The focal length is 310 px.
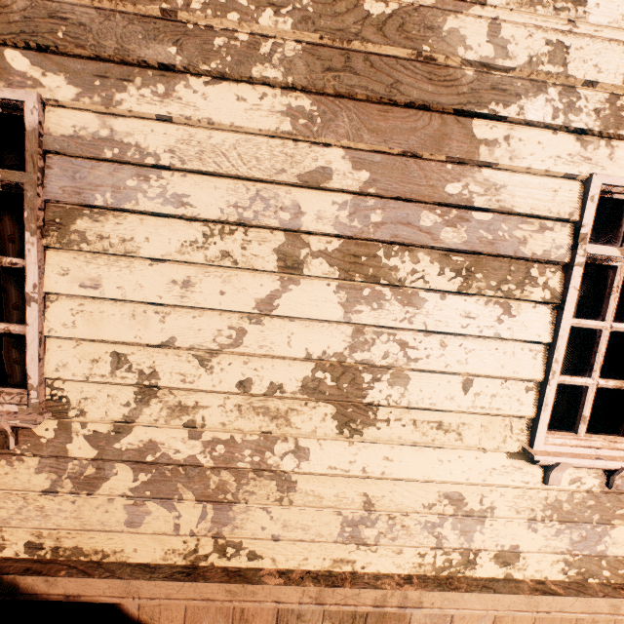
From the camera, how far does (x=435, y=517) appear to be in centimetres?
181

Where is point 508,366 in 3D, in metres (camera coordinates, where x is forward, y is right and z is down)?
(1.69, 1.06, 0.29)

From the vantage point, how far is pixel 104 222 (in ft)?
4.84

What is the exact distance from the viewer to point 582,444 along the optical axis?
5.84 feet

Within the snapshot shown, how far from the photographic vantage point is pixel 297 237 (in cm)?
154

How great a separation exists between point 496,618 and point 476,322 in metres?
2.05

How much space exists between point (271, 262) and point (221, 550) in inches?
64.2

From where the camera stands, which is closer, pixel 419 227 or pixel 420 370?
pixel 419 227

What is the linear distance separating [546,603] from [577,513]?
0.54 meters

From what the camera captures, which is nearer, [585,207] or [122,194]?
[122,194]

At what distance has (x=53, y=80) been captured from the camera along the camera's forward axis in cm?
137

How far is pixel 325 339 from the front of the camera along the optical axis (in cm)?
162

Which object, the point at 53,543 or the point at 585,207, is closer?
the point at 585,207

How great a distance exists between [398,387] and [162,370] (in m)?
1.23

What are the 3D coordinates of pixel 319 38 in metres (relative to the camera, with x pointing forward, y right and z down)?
(1.41, 0.03, -1.24)

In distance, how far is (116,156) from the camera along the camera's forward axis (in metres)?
1.43

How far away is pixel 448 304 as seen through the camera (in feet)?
5.35

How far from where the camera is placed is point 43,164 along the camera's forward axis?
1416 millimetres

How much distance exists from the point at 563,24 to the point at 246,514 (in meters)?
2.94

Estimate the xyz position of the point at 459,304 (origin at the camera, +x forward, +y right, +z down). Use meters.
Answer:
(1.63, 0.77, -0.04)

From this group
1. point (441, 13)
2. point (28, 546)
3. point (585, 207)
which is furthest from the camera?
point (28, 546)

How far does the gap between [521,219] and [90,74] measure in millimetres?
2143

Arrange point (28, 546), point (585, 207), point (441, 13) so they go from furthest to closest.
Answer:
point (28, 546)
point (585, 207)
point (441, 13)
